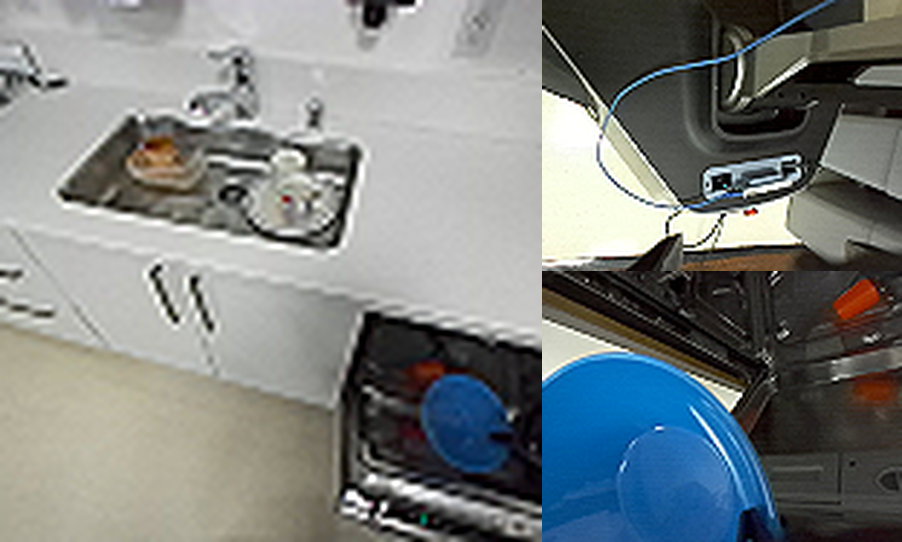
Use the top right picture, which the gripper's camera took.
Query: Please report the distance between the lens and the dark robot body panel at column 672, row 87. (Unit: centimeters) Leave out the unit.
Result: 38.9
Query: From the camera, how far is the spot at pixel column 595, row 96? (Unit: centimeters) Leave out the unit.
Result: 35.6
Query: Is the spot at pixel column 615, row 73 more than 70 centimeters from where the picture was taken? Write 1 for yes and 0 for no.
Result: 0
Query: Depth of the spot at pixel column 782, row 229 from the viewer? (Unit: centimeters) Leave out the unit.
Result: 110.1
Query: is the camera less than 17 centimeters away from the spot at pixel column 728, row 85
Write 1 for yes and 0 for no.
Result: 0
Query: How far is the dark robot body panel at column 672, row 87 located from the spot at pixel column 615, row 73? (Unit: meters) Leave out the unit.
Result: 0.081
